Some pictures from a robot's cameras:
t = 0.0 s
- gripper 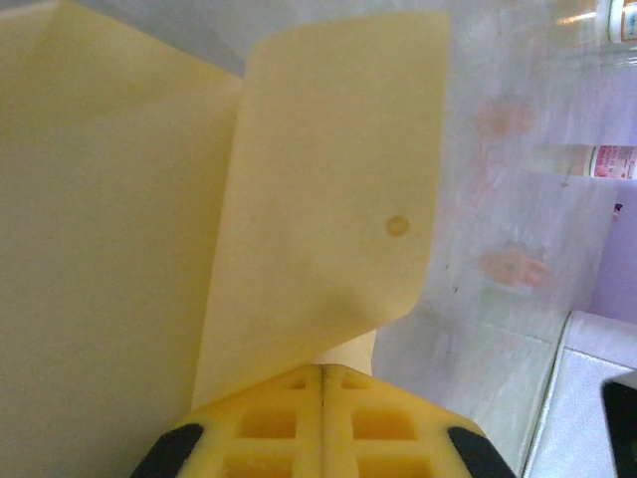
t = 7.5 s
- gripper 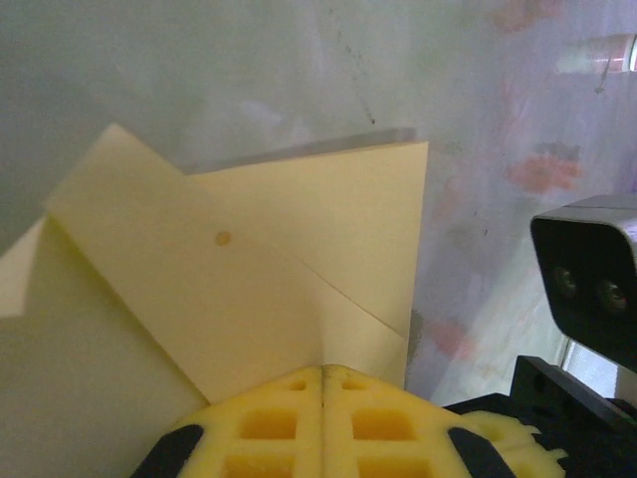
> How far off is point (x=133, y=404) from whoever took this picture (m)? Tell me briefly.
Maybe 0.062 metres.
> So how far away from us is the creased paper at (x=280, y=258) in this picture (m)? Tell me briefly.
Around 0.078 metres.
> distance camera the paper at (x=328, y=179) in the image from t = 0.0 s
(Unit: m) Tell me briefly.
Depth: 0.082 metres.
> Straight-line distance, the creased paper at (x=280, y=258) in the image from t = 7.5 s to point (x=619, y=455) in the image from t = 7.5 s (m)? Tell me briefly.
The distance is about 0.101 metres.
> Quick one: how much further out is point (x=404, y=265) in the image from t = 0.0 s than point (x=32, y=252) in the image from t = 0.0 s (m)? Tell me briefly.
By about 0.059 metres.
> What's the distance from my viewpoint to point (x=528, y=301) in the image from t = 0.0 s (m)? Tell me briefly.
Around 0.256 metres.
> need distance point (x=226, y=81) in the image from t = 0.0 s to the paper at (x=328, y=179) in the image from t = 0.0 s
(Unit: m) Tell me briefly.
Best guess: 0.029 metres.
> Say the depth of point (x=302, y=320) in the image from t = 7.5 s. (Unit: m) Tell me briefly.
About 0.086 metres from the camera.
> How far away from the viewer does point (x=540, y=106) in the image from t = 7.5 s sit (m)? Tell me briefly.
I'd estimate 0.174 metres.
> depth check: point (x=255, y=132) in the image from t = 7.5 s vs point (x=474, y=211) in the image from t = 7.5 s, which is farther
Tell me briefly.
Point (x=474, y=211) in the image from t = 7.5 s is further.
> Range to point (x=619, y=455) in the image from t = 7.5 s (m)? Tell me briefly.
Looks like 0.099 metres.
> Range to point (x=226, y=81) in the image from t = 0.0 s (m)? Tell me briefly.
Point (x=226, y=81) in the image from t = 0.0 s sits about 0.064 metres away.
